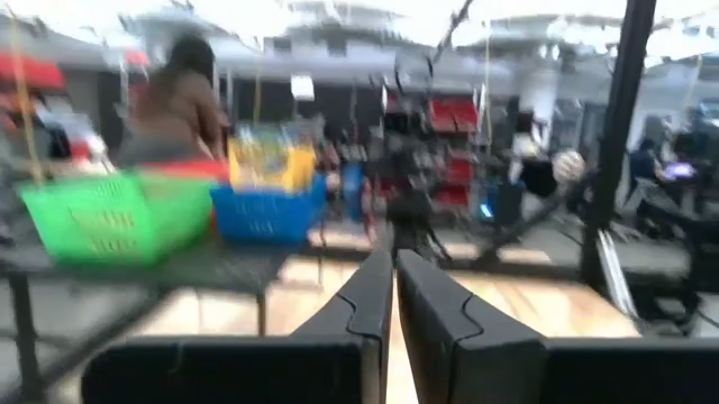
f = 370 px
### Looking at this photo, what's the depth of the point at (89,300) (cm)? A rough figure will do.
200 cm

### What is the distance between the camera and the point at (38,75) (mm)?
2279 mm

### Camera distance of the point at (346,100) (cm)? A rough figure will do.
410 cm

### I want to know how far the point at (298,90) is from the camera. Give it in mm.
4128 mm

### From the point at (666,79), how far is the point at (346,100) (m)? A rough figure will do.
3.28 m

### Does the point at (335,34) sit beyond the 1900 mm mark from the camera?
yes

